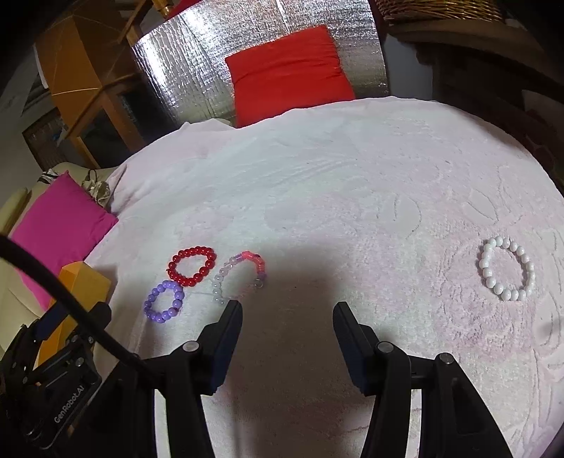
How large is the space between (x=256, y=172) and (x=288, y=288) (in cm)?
20.4

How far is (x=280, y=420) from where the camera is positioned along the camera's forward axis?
0.109 metres

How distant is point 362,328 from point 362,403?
63 mm

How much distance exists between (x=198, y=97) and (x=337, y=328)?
104.0 cm

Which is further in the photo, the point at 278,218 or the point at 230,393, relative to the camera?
the point at 278,218

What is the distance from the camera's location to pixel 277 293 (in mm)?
172

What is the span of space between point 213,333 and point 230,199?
22.6 cm

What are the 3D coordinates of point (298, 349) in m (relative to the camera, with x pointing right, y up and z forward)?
(0.009, -0.070, 0.139)

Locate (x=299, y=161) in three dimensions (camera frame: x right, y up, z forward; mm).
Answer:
(20, 122, 290)

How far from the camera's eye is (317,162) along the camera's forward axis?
0.275 m

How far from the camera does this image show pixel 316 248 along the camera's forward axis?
187 mm

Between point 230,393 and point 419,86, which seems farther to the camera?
point 419,86

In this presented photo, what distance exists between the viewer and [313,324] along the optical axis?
14.7 centimetres

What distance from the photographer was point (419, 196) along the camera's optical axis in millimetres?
189

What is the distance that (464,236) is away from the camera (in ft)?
0.483

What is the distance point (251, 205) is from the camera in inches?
10.04

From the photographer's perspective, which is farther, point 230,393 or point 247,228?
point 247,228

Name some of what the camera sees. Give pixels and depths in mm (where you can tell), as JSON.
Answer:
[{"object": "white bracelet", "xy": [506, 268]}, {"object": "white towel", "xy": [317, 183], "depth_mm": 244}, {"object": "pink-and-clear bracelet", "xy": [240, 275]}, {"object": "red bracelet", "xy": [192, 266]}]
